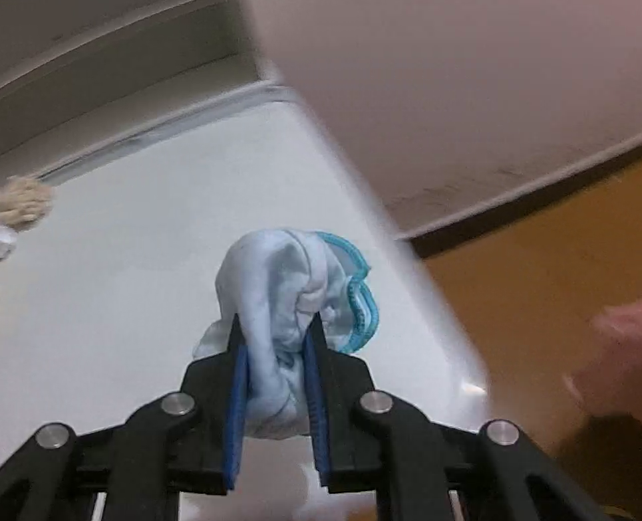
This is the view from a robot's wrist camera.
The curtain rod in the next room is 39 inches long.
Query: Range to the point at (x=147, y=240)? A rough figure will do.
Result: About 11 inches.
Query: Assess if the point at (x=314, y=490) is at a larger distance from the camera than the bunched pale-blue cloth near (x=280, y=296).
Result: Yes.
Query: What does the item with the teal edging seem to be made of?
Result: It seems to be made of soft fabric.
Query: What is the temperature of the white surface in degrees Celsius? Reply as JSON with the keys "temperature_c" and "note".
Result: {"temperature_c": null, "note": "The temperature can't be told from a photo."}
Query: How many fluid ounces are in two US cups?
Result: 16 fluid ounces
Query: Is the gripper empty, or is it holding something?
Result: The gripper is holding something between its jaws.
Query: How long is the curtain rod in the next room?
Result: 39 inches
